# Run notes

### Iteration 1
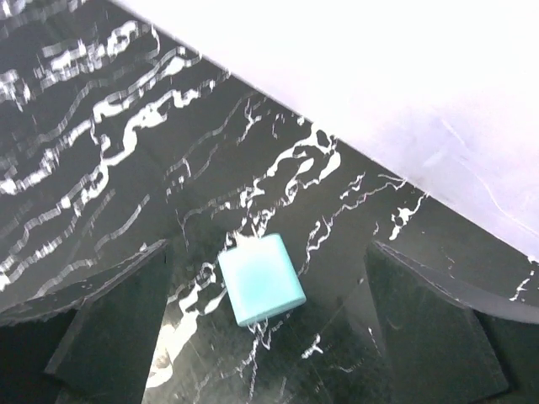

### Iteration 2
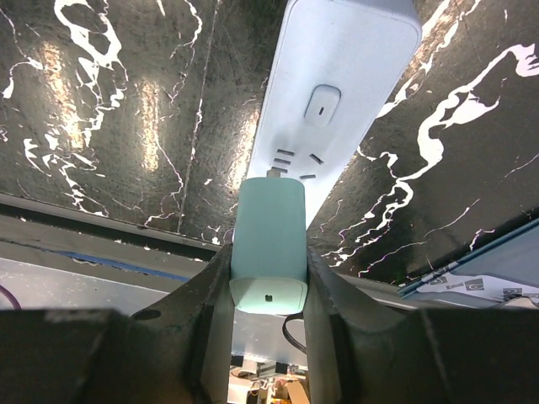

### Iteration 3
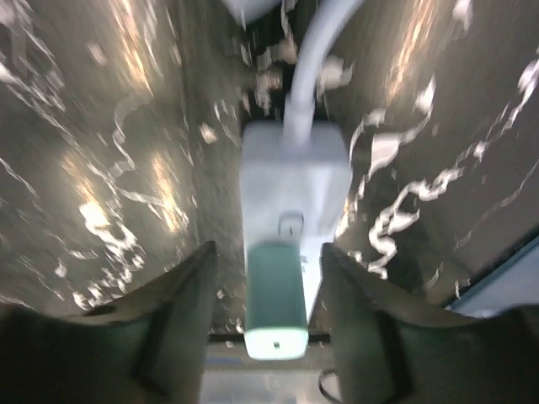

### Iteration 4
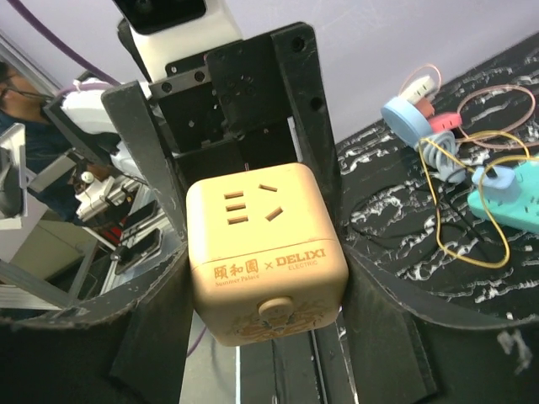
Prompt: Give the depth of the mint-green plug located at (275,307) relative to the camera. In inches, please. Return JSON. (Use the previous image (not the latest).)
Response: {"value_in": 5.3}

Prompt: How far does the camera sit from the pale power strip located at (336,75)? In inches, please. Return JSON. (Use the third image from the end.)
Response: {"value_in": 4.5}

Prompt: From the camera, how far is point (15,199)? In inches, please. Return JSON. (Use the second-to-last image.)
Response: {"value_in": 6.8}

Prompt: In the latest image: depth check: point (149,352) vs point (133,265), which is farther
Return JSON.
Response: {"value": "point (133,265)"}

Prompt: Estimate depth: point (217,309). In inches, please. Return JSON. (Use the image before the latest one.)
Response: {"value_in": 11.7}

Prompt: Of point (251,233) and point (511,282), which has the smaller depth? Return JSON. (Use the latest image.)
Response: {"value": "point (251,233)"}

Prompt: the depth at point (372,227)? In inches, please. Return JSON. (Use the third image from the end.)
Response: {"value_in": 9.7}

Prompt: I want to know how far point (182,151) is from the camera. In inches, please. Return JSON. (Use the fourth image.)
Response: {"value_in": 8.2}

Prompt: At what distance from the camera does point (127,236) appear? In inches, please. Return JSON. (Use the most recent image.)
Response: {"value_in": 39.2}

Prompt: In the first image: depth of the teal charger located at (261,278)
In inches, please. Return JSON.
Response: {"value_in": 7.6}

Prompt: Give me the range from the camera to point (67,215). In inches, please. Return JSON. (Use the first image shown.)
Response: {"value_in": 9.9}

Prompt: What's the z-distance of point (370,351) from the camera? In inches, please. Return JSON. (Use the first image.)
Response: {"value_in": 7.7}

